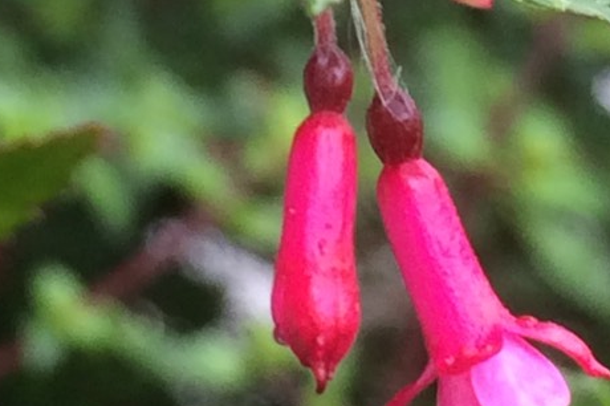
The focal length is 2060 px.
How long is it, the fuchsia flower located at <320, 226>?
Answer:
0.6 inches
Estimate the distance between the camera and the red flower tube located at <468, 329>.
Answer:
3.6 inches
